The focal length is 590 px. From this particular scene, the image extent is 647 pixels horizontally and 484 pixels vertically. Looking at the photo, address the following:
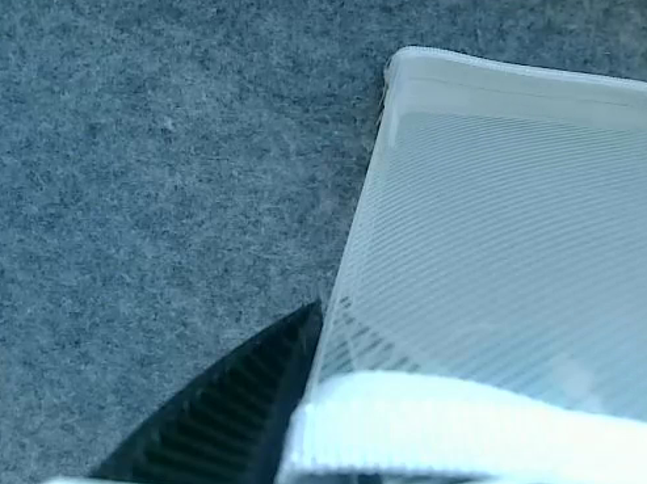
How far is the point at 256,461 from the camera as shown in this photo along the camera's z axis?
9.1cm

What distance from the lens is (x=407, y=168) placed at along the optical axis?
24.6 cm

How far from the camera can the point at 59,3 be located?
0.843 ft

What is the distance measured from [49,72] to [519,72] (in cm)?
20.1

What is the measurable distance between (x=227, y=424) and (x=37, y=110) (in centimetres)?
21.2

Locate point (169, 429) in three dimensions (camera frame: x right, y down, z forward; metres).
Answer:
(-0.024, 0.030, 0.095)

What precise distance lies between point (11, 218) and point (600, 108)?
0.842ft

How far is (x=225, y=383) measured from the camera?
0.360ft

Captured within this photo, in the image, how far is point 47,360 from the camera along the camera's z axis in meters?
0.267

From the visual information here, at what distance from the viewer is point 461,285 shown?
24.0cm

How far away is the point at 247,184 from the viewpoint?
0.261 meters

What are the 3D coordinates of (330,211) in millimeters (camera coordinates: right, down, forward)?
(3, -13, 261)

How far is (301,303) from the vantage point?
26.4 centimetres

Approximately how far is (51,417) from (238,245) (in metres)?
0.112

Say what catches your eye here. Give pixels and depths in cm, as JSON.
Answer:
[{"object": "pouch", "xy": [538, 261], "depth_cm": 23.8}]
